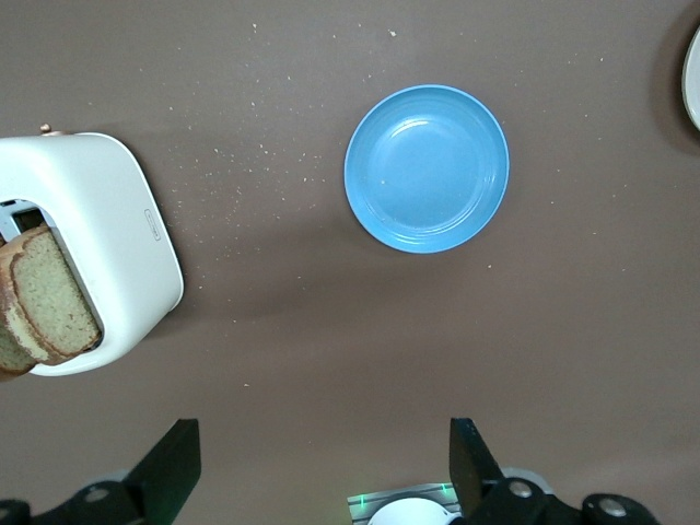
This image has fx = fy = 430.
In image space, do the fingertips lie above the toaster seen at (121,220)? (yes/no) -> No.
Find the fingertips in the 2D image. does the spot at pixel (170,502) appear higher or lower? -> Lower.
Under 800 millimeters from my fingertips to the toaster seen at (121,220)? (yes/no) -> Yes.
